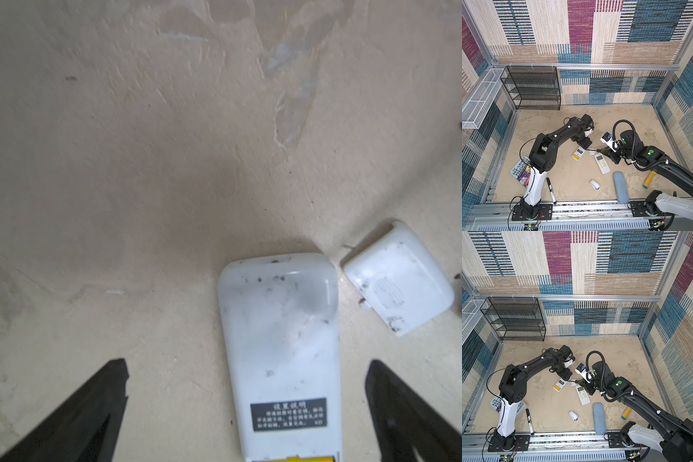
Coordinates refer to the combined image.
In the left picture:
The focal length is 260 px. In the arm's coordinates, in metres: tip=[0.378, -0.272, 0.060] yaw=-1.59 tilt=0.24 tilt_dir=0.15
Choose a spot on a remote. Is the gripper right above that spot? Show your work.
Remote: at (279, 344)
Spot straight below the gripper: (244, 330)
Gap right in the image ~ 0.016 m
Gap up in the image ~ -0.007 m
Image right, in the arm's axes = (cos(yaw), sin(yaw)) = (cos(-1.59), sin(-1.59)) = (-0.019, -1.000)
Image up, in the arm's axes = (-sin(yaw), cos(yaw)) = (1.000, -0.019)
Move = gap right * image right + gap up * image up = 0.016 * (-0.019, -1.000) + (-0.007) * (1.000, -0.019) = (-0.007, -0.016) m
Target = tip + move = (0.378, -0.272) + (-0.007, -0.016) = (0.371, -0.288) m
Distance to move = sqrt((-0.007)**2 + (-0.016)**2) = 0.017 m
Lined up (within 0.02 m)? 0.017 < 0.02, so yes
